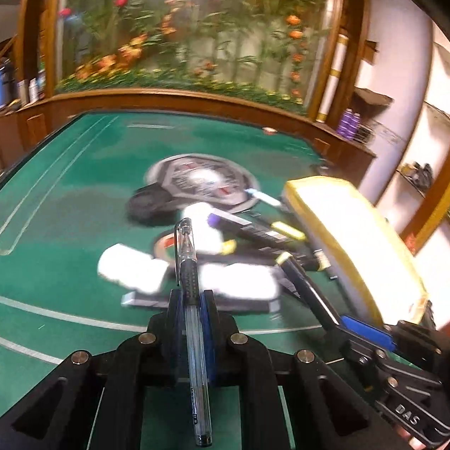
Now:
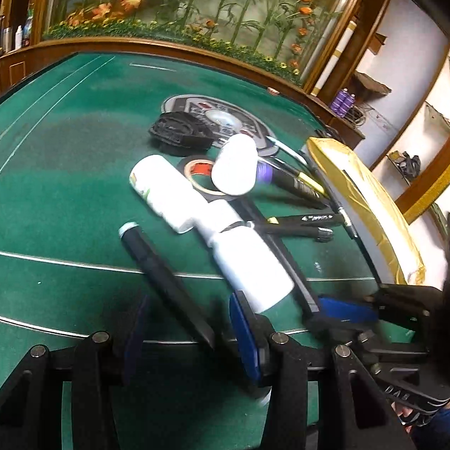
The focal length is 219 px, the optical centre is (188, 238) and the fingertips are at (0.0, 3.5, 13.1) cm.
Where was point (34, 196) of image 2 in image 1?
[43, 261]
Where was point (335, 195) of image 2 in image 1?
[313, 237]
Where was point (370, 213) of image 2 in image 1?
[343, 253]
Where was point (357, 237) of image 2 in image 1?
[336, 277]
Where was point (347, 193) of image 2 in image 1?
[321, 235]
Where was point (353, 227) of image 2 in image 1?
[332, 268]
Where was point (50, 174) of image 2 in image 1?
[56, 244]
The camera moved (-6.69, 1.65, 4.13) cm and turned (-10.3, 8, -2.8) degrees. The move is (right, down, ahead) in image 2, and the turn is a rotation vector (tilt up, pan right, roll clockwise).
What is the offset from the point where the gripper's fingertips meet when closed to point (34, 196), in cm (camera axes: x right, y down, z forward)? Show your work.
In image 1: (43, 261)
Lens distortion: too large to triangulate
Estimated depth ~ 14.2 cm
Right of the camera ~ -12.5 cm
Down from the camera ~ -3.4 cm
Offset = (right, down, depth) - fingertips = (-12.5, -3.4, 14.2) - (0.0, 3.5, 13.1) = (-12.5, -6.9, 1.1) cm
Between the fingers? no
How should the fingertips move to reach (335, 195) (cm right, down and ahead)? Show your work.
In image 1: (313, 237)
Lens distortion: too large to triangulate
Estimated depth ~ 25.1 cm
Right of the camera ~ 20.5 cm
Down from the camera ~ -6.0 cm
Offset = (right, down, depth) - fingertips = (20.5, -6.0, 25.1) - (0.0, 3.5, 13.1) = (20.5, -9.5, 12.0) cm
Between the fingers? no
